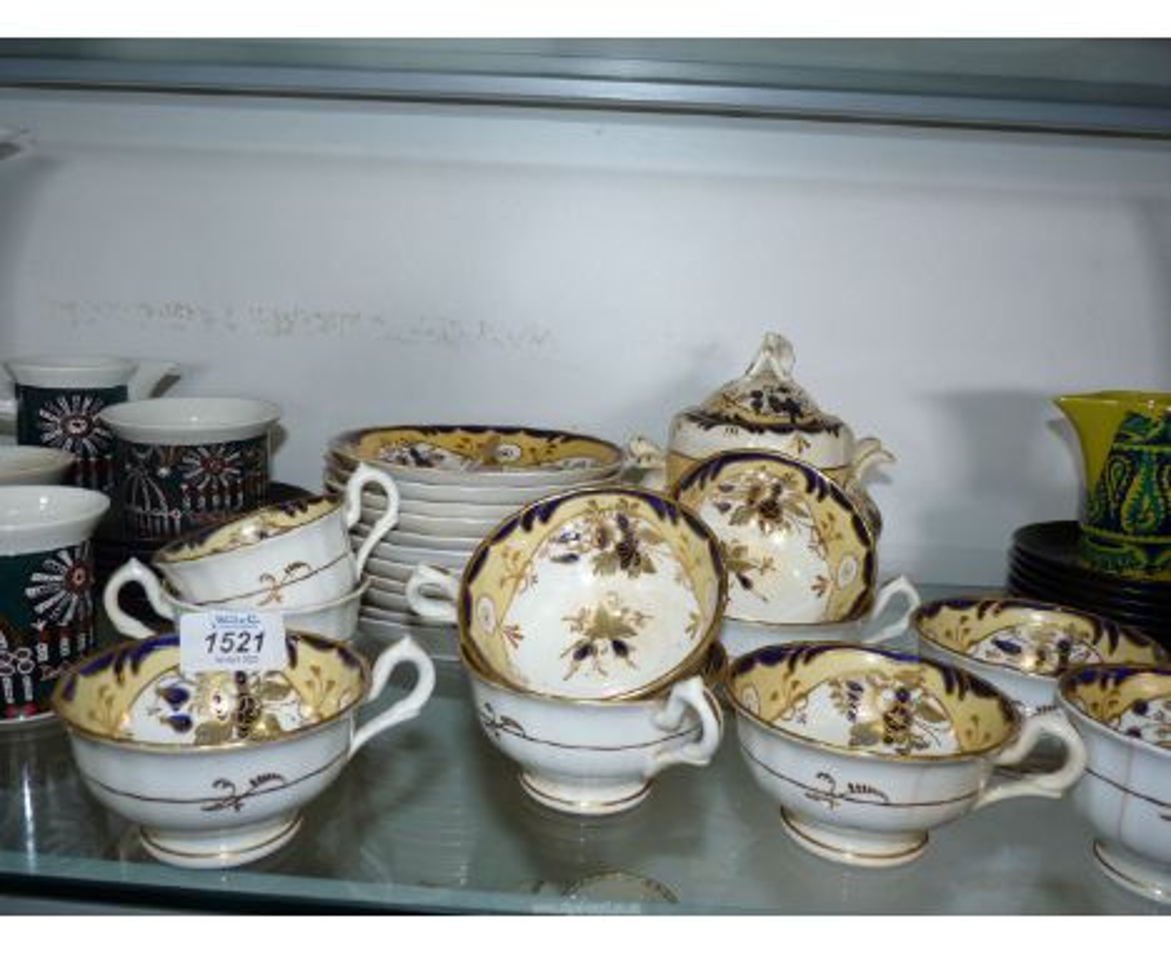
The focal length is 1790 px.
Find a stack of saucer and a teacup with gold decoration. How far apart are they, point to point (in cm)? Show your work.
Stack of saucer: at (454, 496), depth ≈ 77.0 cm
Teacup with gold decoration: at (223, 739), depth ≈ 70.2 cm
Difference across the image ≈ 12.8 cm
Depth difference = 77.0 − 70.2 = 6.8 cm
Distance = √(difference across the image² + depth difference²) = √(12.8² + 6.8²) = 14.5 cm
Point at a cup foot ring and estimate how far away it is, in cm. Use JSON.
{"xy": [221, 852], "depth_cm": 65.3}
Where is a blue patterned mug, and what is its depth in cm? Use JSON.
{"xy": [188, 461], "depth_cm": 78.4}
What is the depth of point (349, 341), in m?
0.920
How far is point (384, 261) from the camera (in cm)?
90.7
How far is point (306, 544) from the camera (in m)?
0.735
